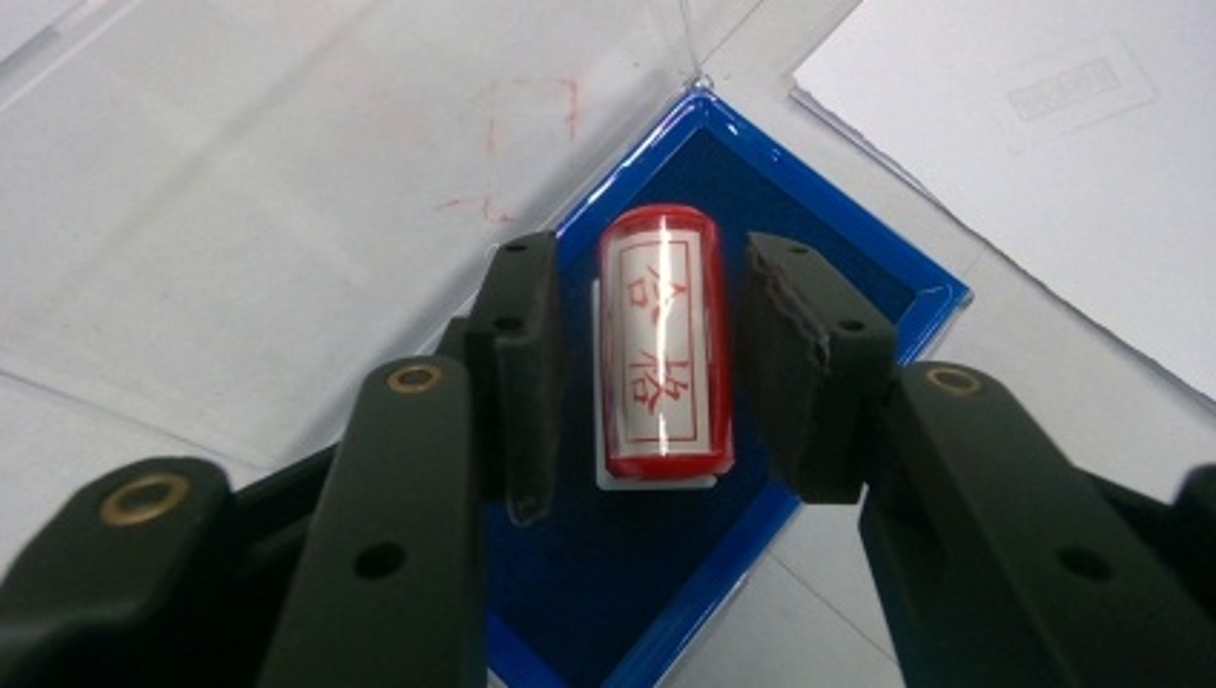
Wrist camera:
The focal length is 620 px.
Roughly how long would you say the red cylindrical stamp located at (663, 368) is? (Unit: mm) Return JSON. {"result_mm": 46}
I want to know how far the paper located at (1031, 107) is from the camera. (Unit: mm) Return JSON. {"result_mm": 170}
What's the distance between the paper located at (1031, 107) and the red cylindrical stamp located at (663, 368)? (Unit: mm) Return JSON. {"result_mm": 144}
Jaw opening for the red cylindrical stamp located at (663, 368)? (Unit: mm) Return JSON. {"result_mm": 22}
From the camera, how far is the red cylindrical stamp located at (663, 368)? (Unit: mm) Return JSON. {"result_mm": 103}
